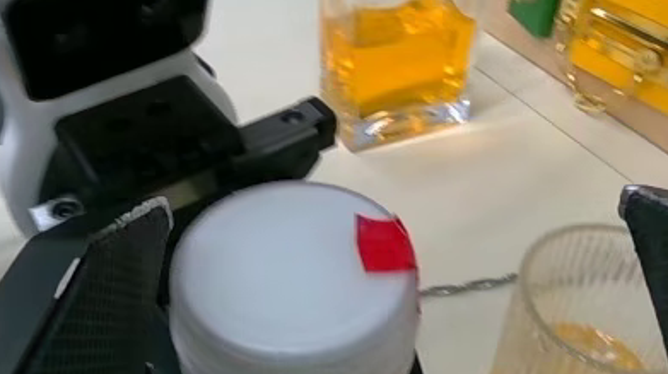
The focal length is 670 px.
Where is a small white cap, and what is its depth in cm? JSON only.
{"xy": [292, 340], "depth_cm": 9.3}
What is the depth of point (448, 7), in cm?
40.2
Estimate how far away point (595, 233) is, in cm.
25.4
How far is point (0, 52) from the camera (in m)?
0.13
